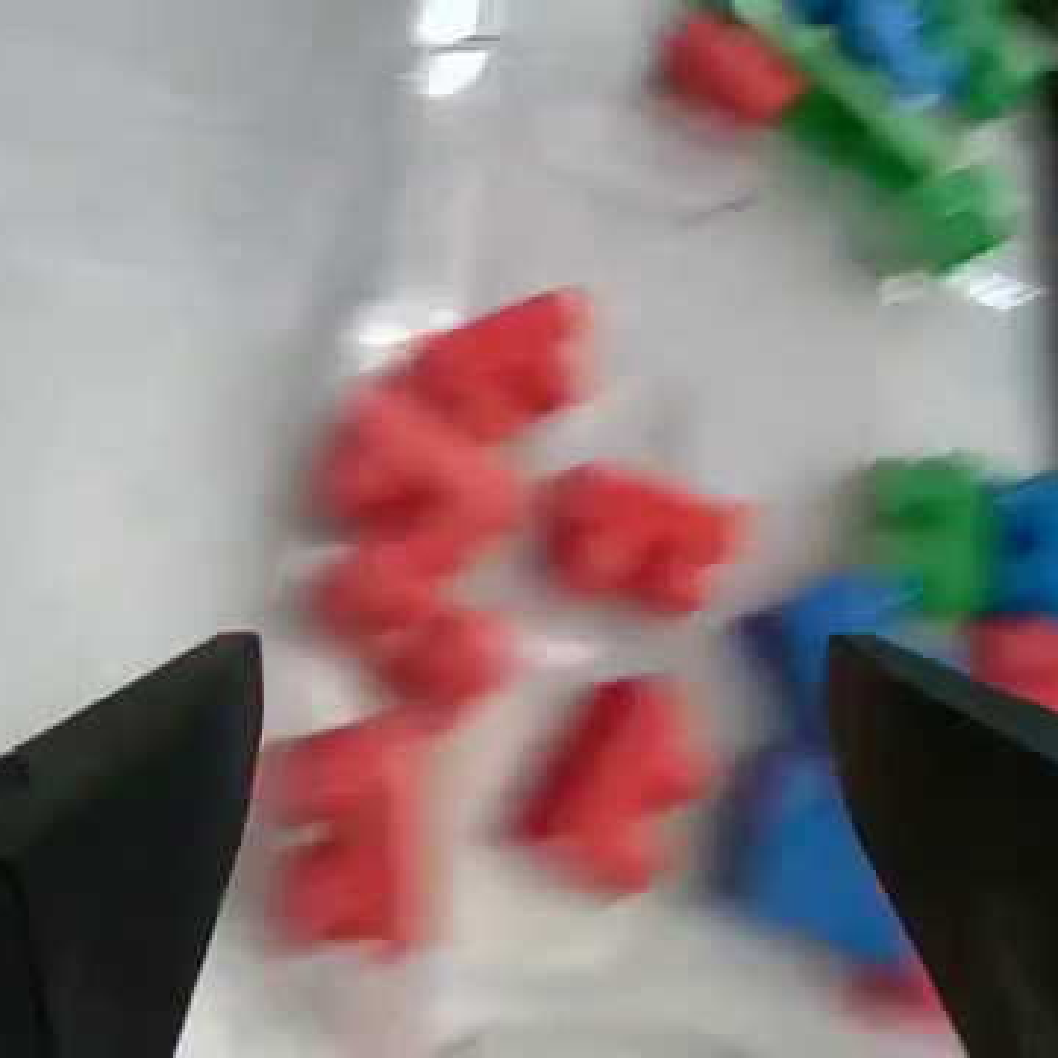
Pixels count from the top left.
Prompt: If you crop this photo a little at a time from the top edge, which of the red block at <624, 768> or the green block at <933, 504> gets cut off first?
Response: The green block

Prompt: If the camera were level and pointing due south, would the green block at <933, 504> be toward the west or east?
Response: West

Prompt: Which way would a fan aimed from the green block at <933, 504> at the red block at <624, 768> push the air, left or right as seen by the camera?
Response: Left

